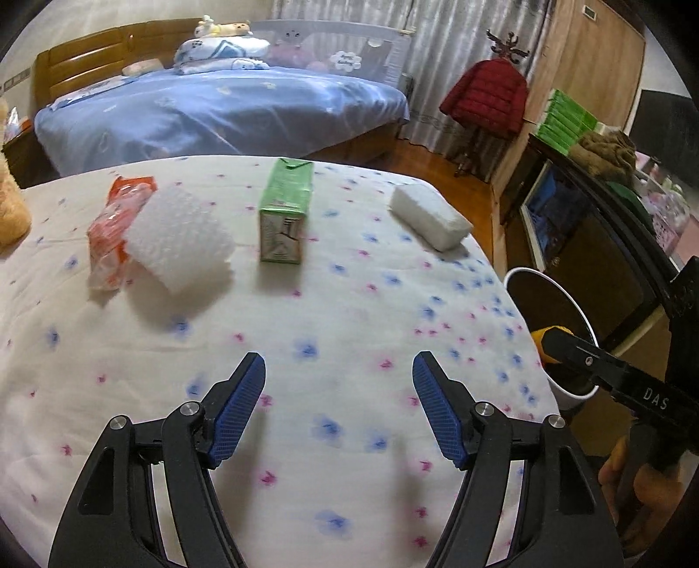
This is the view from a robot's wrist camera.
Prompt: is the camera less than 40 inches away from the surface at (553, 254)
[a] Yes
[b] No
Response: [a]

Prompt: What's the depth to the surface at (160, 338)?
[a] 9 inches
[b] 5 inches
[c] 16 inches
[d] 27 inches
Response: [b]

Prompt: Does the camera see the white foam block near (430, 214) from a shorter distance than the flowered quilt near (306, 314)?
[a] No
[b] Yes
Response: [a]

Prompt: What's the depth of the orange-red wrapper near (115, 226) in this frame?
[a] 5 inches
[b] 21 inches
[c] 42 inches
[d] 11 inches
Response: [a]

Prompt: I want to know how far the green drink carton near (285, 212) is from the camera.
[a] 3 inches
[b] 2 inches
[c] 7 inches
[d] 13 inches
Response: [c]

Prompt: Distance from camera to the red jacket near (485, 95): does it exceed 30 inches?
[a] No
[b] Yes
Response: [b]

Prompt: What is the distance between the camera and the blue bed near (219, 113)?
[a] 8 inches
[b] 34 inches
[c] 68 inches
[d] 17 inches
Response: [d]

